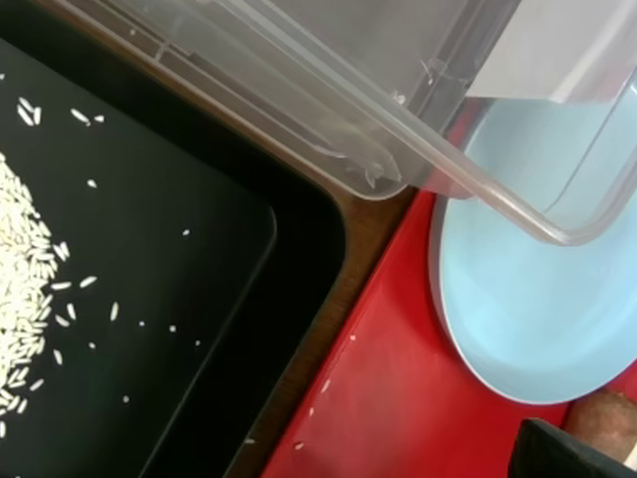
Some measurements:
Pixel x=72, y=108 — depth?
7.2in
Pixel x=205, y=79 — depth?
7.9in
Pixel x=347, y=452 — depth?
10.7in
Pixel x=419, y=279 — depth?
10.7in
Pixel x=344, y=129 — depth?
9.0in
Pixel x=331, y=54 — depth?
4.8in
